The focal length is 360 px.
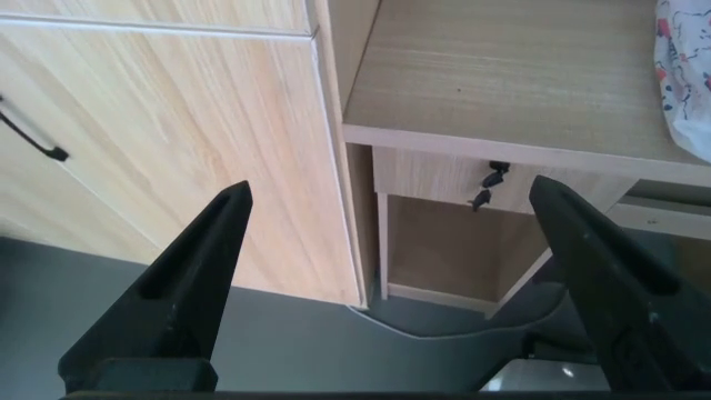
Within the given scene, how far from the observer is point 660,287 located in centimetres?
8.3

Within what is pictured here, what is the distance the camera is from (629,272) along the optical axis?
0.085 metres

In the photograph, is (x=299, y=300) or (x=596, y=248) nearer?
(x=596, y=248)

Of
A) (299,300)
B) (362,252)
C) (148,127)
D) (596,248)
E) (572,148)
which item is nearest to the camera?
(596,248)

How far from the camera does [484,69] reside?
39.3 centimetres

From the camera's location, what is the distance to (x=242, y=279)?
2.760 ft

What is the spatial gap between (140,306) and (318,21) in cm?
25.3

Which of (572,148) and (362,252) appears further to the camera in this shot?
(362,252)

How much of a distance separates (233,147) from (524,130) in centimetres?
30.2

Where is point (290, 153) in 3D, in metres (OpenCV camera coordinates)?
(-0.070, -0.059, 0.399)

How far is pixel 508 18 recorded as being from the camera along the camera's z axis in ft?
1.412

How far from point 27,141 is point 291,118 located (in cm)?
38.7

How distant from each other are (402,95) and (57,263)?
112.4 cm

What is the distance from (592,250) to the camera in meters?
0.093

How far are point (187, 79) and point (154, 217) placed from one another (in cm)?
36.6

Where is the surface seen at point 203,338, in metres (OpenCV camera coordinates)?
(-0.038, 0.033, 0.091)

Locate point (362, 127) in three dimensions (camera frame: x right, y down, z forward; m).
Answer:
(0.008, -0.080, 0.362)

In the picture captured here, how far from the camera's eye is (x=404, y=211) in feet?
3.078

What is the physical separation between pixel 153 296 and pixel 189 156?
0.391 m

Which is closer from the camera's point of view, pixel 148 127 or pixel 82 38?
pixel 82 38

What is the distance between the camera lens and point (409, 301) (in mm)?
933

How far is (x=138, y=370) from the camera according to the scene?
0.214ft

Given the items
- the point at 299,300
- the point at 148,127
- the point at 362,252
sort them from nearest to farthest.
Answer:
the point at 148,127
the point at 362,252
the point at 299,300
